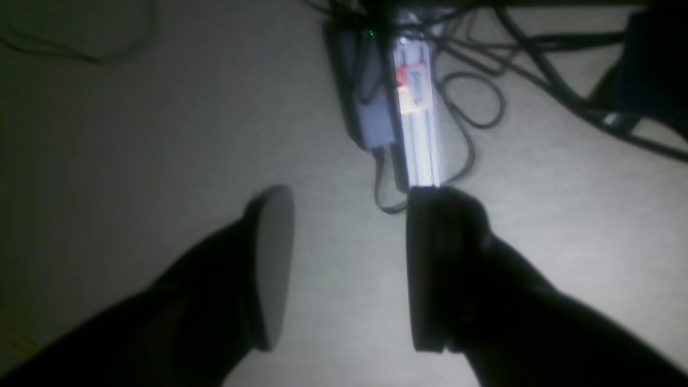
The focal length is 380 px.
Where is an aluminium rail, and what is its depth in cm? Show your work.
Pixel: (417, 114)
Endpoints: (398, 114), (435, 109)
Size in pixels = √((435 - 398)² + (114 - 109)²) = 37 px
Real size ≈ 6.4 cm
Depth = focal length · real size / size in pixels = 380 · 6.4 / 37 = 65.7 cm
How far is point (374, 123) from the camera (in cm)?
66.0
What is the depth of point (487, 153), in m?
0.75
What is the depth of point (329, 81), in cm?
65.3
